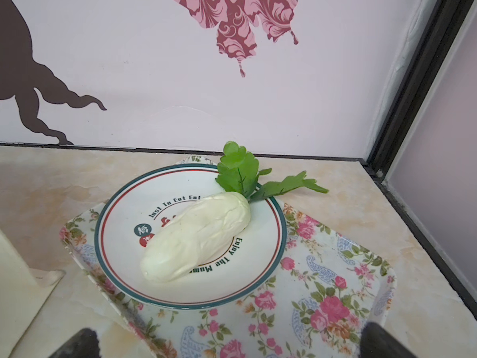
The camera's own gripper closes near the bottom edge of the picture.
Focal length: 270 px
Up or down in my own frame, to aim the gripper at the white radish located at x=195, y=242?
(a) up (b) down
b
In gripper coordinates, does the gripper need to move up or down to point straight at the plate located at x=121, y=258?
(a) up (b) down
b
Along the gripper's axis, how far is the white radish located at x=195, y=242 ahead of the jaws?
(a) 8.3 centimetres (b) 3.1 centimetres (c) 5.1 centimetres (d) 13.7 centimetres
d
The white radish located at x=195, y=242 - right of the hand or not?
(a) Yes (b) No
b
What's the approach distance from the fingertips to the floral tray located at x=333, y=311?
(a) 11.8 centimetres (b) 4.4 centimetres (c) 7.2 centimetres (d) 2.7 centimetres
a
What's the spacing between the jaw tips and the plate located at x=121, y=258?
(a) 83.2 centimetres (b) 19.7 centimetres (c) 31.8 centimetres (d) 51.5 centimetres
b
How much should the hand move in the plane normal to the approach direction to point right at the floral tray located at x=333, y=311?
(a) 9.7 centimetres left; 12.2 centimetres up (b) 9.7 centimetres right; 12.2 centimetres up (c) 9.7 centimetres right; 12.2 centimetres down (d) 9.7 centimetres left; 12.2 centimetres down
c
